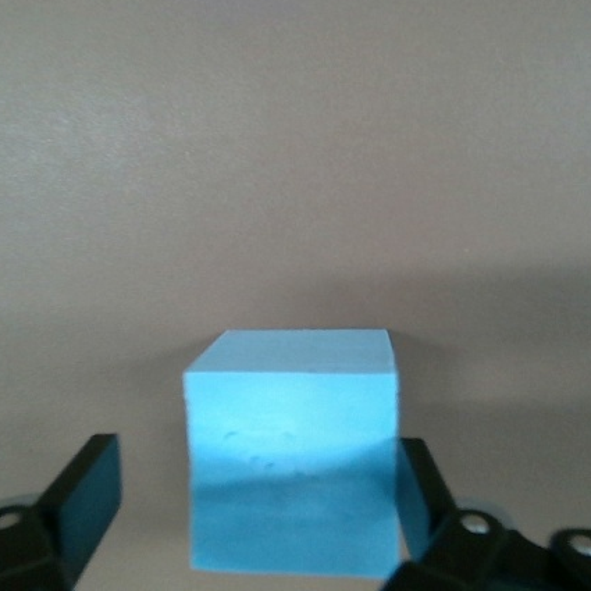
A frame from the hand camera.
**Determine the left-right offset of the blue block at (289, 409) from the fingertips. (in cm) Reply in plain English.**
I need to move sideways to line up with the blue block, and the move is 0.8 centimeters to the right.

